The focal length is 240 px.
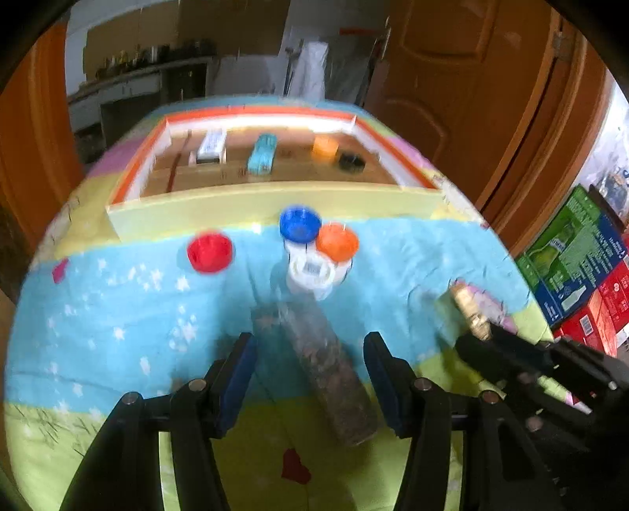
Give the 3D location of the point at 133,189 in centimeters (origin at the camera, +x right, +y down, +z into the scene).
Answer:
(-16.1, -7.7, 16.4)

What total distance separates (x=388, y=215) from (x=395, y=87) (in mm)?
916

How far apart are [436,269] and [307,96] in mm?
1476

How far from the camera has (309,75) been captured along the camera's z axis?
1.066 meters

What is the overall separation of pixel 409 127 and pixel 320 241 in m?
0.833

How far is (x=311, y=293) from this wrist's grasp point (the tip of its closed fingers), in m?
0.026

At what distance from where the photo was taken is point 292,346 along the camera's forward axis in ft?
0.418

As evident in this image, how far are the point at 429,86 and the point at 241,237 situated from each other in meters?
0.837

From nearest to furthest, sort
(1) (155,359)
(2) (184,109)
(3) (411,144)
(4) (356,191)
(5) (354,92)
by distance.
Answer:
(1) (155,359), (4) (356,191), (2) (184,109), (3) (411,144), (5) (354,92)

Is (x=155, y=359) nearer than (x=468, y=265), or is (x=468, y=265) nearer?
(x=155, y=359)

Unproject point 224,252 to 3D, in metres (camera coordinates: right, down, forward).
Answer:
(-0.056, -0.014, 0.149)

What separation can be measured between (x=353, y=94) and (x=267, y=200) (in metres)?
1.507

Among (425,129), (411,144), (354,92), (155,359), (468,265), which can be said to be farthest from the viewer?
(354,92)

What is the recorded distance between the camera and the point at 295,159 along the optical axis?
9.58 inches

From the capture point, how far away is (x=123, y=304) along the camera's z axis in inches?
4.65

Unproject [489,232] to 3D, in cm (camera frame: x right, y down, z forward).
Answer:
(23.7, -5.6, 25.5)

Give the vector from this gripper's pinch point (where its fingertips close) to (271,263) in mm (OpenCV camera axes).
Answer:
(-27, -42, 29)

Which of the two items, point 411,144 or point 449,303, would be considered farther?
point 411,144

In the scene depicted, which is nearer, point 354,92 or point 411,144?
point 411,144

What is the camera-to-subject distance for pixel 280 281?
0.152 metres

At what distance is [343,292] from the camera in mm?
155

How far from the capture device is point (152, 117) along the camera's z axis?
0.340m

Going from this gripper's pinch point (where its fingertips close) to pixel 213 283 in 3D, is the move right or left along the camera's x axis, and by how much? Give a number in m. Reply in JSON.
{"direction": "left", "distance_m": 0.061}

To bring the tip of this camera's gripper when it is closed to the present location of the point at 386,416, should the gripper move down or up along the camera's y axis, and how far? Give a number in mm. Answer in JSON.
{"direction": "down", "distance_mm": 19}

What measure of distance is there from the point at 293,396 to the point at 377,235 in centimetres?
14.1

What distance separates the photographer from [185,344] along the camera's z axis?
0.380ft

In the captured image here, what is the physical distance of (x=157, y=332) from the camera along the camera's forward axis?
0.377ft
